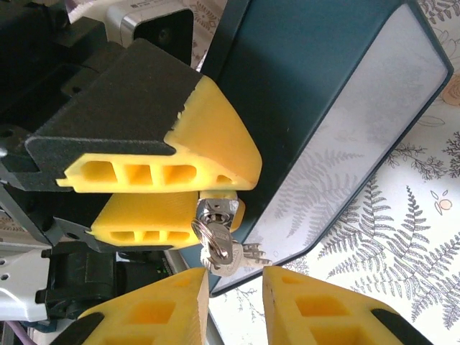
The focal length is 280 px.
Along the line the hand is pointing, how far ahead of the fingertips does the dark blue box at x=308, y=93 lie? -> About 4.3 centimeters.
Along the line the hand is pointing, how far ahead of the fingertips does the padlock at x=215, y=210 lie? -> About 1.7 centimeters.
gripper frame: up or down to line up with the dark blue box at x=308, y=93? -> You'd move up.
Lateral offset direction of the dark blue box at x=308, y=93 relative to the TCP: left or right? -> Pretty sure it's right.
